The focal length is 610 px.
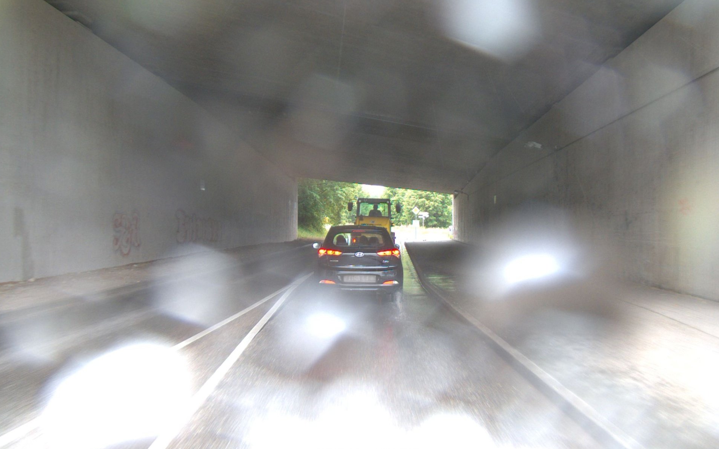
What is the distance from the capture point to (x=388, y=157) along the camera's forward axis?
3981cm

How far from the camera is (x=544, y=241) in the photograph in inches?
924

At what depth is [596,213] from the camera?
685 inches

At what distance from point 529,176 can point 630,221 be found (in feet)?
37.7

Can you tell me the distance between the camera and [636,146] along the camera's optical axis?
47.7 feet

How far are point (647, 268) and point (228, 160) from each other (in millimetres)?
21088

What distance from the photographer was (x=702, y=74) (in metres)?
11.4

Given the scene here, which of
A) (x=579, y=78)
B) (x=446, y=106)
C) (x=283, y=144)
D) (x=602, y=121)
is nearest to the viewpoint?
(x=602, y=121)

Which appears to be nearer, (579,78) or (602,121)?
(602,121)

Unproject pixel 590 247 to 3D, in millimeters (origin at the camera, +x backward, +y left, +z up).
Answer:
(-18051, -6853, -658)

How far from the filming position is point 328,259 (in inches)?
438

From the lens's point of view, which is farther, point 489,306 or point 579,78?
point 579,78

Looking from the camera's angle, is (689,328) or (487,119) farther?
(487,119)

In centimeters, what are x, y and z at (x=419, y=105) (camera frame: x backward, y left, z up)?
(-2529, -249, 473)

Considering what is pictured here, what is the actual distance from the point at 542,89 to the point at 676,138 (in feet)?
31.7

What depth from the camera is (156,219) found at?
21108 millimetres

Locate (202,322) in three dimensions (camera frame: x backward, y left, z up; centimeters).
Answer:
(-926, 238, -141)

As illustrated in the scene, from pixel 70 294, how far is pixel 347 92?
14.5 m

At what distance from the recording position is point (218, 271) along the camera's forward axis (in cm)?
1921

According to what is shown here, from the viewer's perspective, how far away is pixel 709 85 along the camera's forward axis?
11.1 m

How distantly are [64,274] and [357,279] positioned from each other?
8.48 meters

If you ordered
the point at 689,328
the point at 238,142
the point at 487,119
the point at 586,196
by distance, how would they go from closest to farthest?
1. the point at 689,328
2. the point at 586,196
3. the point at 487,119
4. the point at 238,142

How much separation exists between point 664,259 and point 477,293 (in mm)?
4264
